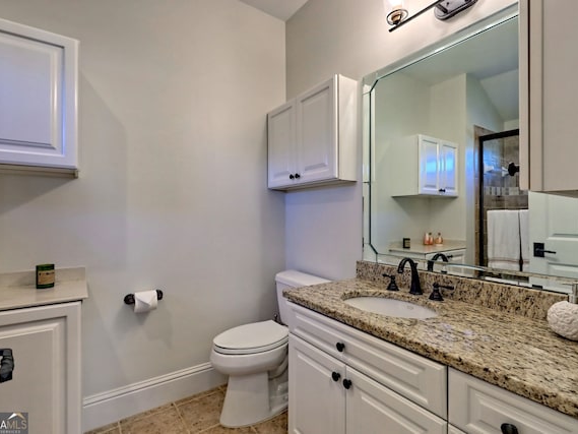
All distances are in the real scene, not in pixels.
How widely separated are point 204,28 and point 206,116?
616 mm

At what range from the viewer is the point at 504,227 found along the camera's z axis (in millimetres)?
1265

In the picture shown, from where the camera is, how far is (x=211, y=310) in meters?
2.13

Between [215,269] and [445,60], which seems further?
[215,269]

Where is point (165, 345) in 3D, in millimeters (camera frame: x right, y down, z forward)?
(-812, 837, 1946)

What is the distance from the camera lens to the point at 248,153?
229 centimetres

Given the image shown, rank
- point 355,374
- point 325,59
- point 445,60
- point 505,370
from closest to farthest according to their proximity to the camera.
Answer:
point 505,370
point 355,374
point 445,60
point 325,59

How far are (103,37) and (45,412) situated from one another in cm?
193

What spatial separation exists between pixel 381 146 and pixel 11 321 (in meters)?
1.94

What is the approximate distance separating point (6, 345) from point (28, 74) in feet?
3.71

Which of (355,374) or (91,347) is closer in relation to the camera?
(355,374)

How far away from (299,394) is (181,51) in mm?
2192

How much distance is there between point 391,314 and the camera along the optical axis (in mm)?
1446

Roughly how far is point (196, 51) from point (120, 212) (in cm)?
122

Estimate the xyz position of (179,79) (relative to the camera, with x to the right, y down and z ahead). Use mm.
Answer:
(-739, -923, 2000)

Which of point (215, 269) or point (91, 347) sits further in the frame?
point (215, 269)

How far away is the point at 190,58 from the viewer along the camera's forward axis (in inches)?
80.4

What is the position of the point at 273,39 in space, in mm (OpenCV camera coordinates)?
(-125, -1446, 2419)

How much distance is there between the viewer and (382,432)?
3.33 feet

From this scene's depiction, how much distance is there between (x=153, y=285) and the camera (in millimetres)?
1906

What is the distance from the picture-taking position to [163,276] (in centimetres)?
194

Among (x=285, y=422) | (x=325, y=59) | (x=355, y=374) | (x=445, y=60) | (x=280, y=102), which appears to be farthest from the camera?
(x=280, y=102)

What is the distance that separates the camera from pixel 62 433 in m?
1.26
